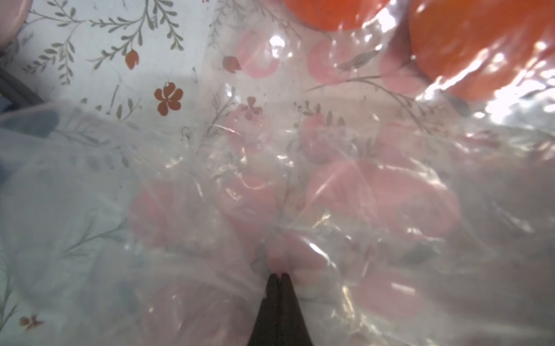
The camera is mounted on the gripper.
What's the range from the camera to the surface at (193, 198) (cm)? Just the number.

10.4

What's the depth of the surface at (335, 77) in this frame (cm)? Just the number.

10.7

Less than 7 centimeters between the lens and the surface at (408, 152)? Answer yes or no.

no

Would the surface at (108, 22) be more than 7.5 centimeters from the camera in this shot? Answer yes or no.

yes

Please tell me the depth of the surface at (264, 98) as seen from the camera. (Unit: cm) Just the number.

10.8

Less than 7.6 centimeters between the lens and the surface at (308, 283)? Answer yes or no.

no

